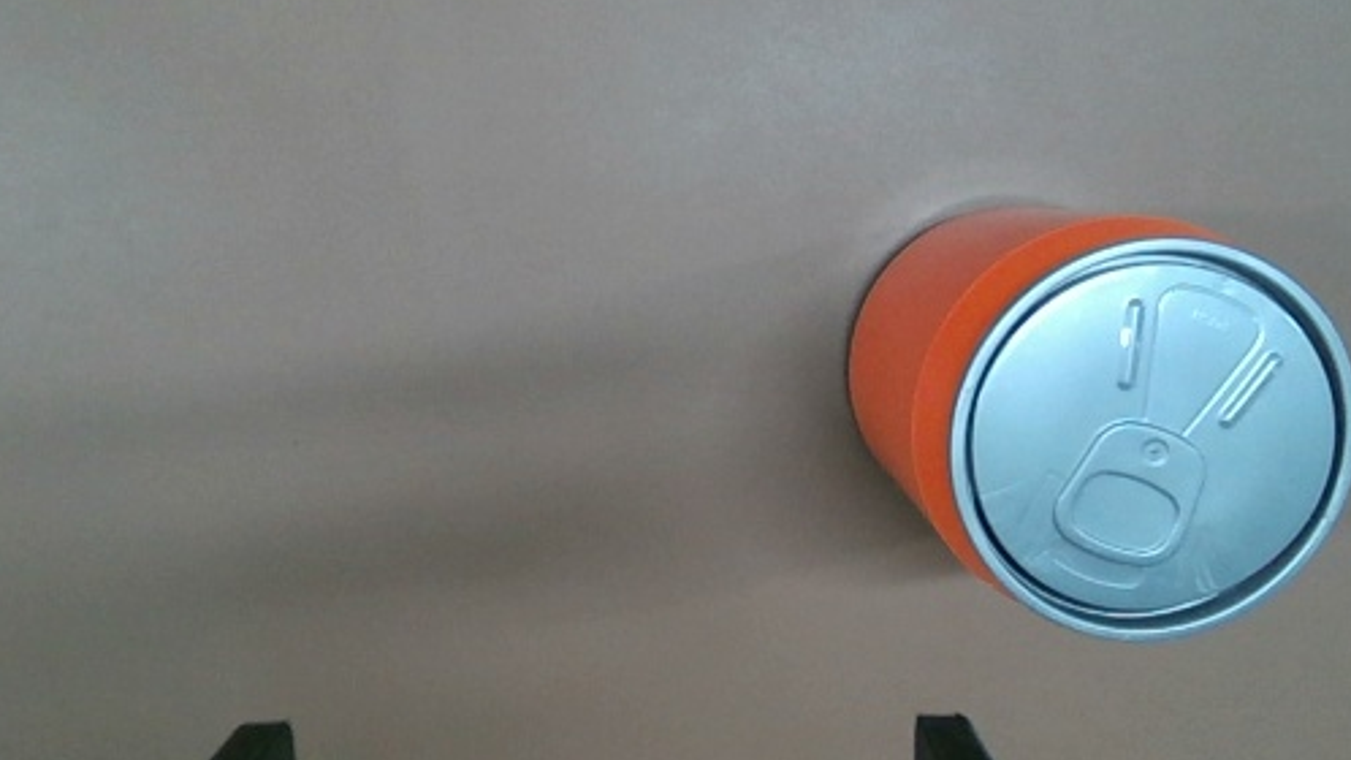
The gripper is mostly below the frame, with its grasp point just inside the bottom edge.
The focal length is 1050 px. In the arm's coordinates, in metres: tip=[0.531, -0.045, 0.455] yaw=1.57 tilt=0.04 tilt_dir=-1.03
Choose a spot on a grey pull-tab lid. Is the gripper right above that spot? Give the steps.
Grey pull-tab lid: at (1154, 435)
Spot straight below the gripper: (677, 345)
Gap right in the picture ≈ 0.195 m
Gap up in the picture ≈ -0.011 m
Picture right, in the arm's axes = (cos(yaw), sin(yaw)) = (cos(1.57), sin(1.57)) = (0.001, 1.000)
Picture up, in the arm's axes = (-sin(yaw), cos(yaw)) = (-1.000, 0.001)
Move = gap right × picture right + gap up × picture up = 0.195 × (0.001, 1.000) + (-0.011) × (-1.000, 0.001) = (0.011, 0.195) m
Target = tip + move = (0.531, -0.045) + (0.011, 0.195) = (0.542, 0.150) m
Distance to move = √(0.011² + 0.195²) = 0.195 m
Lined up (within 0.02 m)? 0.195 ≥ 0.02, so no
